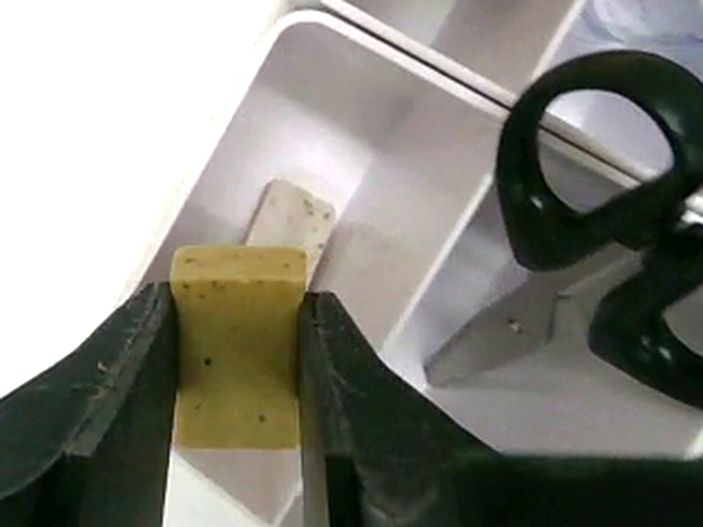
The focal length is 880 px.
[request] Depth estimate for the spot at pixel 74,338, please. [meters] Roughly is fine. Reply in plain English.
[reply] Around 0.25 metres.
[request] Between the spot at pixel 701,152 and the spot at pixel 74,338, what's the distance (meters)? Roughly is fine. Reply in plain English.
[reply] They're about 0.18 metres apart.
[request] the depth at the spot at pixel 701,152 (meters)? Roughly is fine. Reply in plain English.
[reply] 0.13 metres or so.
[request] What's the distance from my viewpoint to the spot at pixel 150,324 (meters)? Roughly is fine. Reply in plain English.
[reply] The spot at pixel 150,324 sits about 0.12 metres away.
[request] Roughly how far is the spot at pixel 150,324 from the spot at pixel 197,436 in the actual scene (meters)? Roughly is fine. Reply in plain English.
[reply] Approximately 0.03 metres.
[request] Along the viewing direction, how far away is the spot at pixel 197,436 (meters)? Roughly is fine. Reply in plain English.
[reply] About 0.14 metres from the camera.
